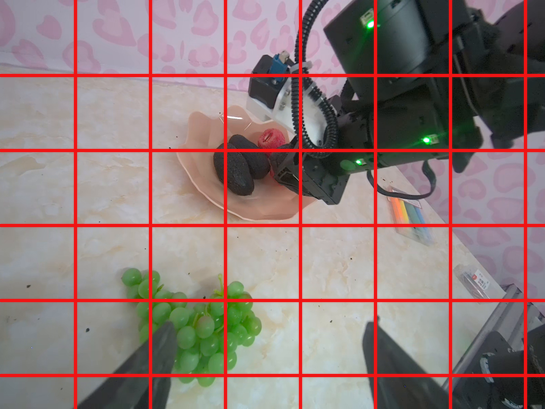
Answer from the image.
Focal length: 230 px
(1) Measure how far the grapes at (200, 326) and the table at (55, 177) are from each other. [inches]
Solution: 11.0 inches
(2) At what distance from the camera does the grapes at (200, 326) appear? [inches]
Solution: 8.6 inches
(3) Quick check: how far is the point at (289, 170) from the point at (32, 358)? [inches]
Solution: 11.6 inches
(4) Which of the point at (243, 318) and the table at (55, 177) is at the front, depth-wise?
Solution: the point at (243, 318)
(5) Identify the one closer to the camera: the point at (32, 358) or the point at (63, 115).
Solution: the point at (32, 358)
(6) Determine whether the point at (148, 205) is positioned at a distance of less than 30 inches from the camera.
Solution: yes
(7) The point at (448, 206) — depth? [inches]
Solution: 26.9 inches
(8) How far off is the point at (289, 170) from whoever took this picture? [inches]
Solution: 10.0 inches
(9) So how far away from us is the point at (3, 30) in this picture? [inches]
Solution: 14.6 inches
